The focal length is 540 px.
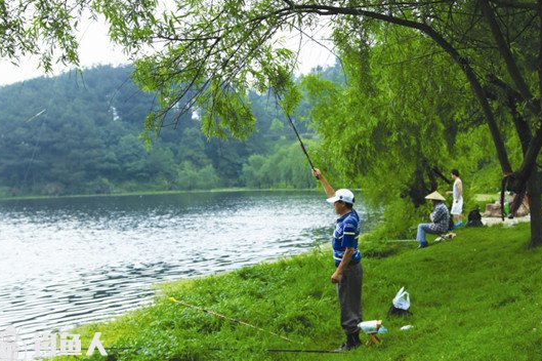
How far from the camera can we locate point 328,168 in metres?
20.0

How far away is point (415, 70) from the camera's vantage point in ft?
35.9

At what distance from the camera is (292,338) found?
363 inches

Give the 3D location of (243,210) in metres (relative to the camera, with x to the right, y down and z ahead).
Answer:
(-3.05, 3.34, 60.33)

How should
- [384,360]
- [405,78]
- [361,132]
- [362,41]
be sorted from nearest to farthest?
[384,360]
[362,41]
[405,78]
[361,132]

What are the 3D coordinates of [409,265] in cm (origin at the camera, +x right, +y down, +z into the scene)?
(332, 203, 1303)

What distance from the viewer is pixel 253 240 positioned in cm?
3291

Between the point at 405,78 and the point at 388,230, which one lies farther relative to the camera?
the point at 388,230

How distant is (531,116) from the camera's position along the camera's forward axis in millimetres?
6033

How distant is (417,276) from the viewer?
38.7 ft

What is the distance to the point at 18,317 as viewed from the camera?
54.2 feet

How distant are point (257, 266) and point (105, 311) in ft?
16.1

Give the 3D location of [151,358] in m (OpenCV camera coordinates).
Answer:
(-1.71, 2.54, 7.86)

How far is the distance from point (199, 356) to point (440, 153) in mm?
12595

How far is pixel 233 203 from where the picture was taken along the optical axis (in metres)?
74.1

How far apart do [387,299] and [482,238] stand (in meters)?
5.40

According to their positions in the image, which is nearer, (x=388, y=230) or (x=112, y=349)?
(x=112, y=349)

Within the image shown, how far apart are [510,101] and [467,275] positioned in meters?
4.08

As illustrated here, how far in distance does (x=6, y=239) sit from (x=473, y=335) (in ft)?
138

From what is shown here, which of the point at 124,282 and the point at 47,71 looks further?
the point at 124,282

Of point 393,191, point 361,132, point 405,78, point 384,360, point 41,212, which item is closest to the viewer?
point 384,360

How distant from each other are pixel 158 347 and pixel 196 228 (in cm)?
3559

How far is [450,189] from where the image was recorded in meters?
20.1
